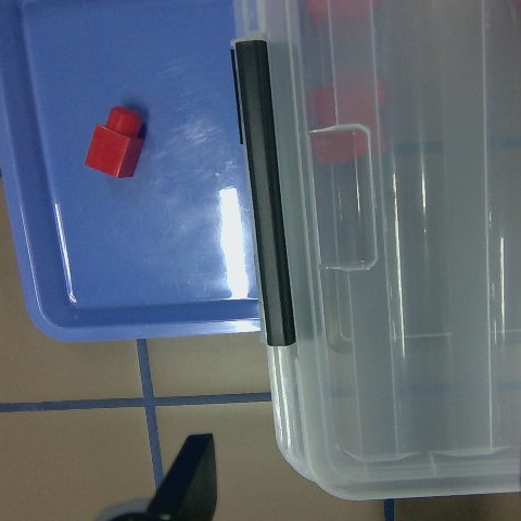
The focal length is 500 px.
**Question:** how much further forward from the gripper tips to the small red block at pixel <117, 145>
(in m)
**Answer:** 0.29 m

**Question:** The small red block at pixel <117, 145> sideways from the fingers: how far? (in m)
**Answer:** left: 0.19 m

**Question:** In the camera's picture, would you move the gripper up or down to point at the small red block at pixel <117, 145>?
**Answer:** up

